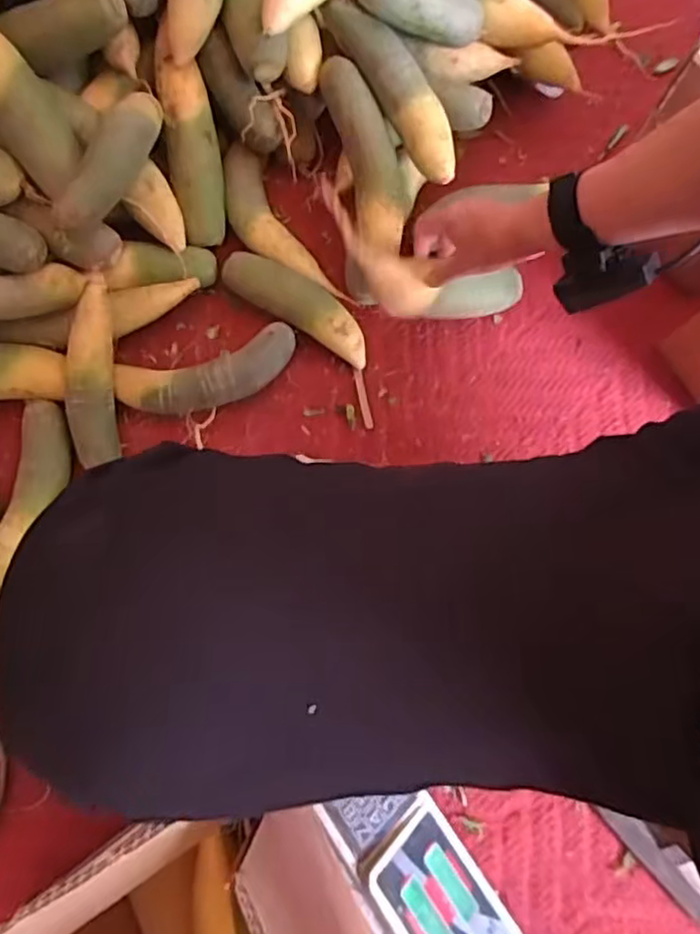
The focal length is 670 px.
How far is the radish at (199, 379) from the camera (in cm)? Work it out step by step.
Opposite edges: (116, 398), (294, 352)
Real size ≈ 19.2 cm
Size in pixels = √((294 - 116)² + (398 - 352)²) = 184 px
Distance from the camera = focal length × real size / size in pixels = 670 × 19.2 / 184 = 69.9 cm
